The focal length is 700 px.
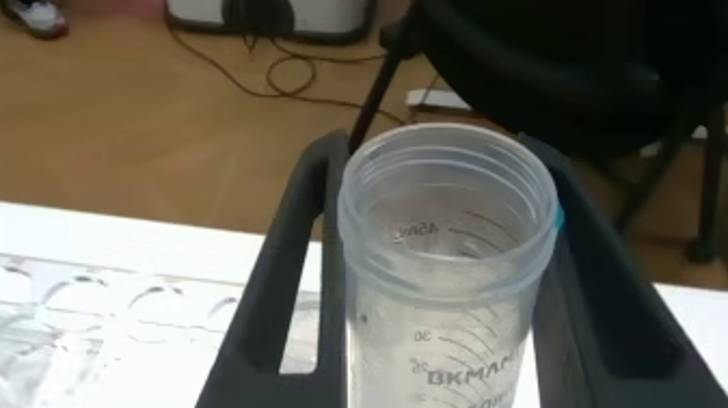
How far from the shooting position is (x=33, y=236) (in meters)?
0.421

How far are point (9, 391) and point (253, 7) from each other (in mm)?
1638

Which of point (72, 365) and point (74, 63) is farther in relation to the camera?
point (74, 63)

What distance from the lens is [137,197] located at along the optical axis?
4.828 ft

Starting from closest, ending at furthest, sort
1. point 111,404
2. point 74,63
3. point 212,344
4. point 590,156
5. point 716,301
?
point 111,404 < point 212,344 < point 716,301 < point 590,156 < point 74,63

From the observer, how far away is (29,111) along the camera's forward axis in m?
1.683

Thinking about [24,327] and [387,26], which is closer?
[24,327]

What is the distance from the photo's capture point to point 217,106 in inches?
67.54

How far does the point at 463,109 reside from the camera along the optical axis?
1730 millimetres

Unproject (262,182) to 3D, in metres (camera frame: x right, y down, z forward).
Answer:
(-0.219, -0.048, 1.516)

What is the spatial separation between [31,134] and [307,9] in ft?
2.502

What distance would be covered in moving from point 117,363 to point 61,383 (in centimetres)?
2.7

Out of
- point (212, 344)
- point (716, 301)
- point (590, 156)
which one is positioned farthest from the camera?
point (590, 156)

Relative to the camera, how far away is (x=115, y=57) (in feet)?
6.127

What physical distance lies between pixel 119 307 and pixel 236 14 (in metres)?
1.631

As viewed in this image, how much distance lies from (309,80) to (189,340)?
1508mm

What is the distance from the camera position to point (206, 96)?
69.03 inches

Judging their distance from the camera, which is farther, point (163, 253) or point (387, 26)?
point (387, 26)

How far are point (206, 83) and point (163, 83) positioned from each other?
0.110m

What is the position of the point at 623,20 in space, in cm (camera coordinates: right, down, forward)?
(30.7, -21.8, 81.9)

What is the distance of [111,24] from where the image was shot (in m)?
1.993

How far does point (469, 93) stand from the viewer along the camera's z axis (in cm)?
109.7

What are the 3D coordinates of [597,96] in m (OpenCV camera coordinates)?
(0.300, -0.139, 0.892)
